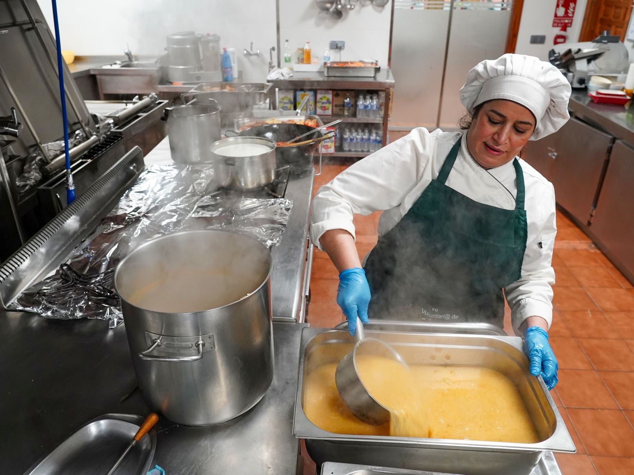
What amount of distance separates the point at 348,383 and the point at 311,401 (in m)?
0.13

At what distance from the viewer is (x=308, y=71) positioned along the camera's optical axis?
16.5 ft

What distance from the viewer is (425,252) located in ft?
5.42

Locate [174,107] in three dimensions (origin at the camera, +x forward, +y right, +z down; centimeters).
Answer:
(230, -73, -66)

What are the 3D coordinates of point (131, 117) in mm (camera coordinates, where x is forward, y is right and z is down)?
(2952, -1220, -788)

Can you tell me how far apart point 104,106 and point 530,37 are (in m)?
5.15

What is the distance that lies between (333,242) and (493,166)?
583 mm

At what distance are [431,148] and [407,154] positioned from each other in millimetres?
87

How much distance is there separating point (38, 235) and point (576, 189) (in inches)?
154

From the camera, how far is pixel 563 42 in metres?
5.68

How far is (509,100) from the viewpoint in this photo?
1351 millimetres

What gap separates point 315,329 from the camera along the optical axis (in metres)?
1.14

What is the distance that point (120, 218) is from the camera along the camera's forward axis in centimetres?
175

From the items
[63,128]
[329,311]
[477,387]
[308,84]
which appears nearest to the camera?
[477,387]

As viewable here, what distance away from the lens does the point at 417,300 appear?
175cm

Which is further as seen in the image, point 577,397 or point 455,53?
point 455,53

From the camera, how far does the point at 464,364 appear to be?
1.21 meters

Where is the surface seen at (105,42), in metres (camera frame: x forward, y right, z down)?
(5.19, -2.44, -2.25)

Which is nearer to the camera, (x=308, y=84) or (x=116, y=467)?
(x=116, y=467)

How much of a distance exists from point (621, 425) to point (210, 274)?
2.18 metres

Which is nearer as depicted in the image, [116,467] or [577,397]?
[116,467]

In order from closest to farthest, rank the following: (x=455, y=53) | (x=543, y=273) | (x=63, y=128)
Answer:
(x=543, y=273) < (x=63, y=128) < (x=455, y=53)

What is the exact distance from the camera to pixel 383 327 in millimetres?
1204
